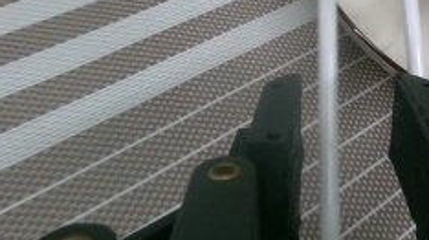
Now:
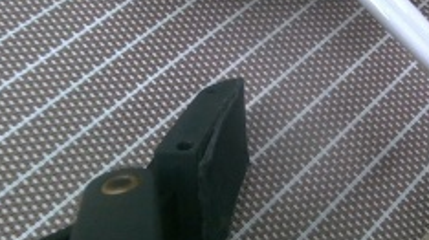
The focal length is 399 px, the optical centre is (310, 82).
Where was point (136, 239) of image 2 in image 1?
on the gripper
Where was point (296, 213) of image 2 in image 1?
out of view
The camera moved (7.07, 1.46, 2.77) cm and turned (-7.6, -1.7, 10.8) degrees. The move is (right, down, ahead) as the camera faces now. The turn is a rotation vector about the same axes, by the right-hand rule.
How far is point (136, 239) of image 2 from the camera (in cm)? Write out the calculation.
Match in image 1: it moves with the camera, so can't triangulate
Depth ≈ 5.4 cm
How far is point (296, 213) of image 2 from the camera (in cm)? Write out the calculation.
Match in image 1: out of view, so can't triangulate
Depth ≈ 11.3 cm
